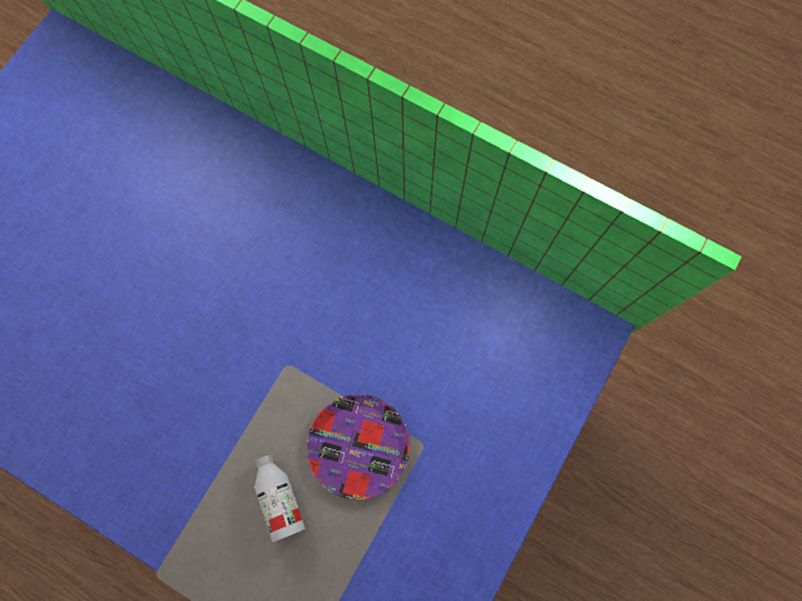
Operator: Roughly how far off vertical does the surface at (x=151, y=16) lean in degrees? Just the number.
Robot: 0
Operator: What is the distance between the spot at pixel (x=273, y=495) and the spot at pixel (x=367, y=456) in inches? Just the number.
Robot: 6.6
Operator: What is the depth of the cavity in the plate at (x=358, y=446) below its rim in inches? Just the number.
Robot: 0.6
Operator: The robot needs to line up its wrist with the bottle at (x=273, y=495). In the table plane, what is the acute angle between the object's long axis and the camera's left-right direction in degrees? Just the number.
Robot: 69
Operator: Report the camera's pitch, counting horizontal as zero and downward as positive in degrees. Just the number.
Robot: 76
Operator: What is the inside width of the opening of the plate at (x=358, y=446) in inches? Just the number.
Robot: 6.7
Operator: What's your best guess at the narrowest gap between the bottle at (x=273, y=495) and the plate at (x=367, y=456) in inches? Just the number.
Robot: 1.6
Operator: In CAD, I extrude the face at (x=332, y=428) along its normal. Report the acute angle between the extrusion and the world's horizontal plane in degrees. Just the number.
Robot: 89
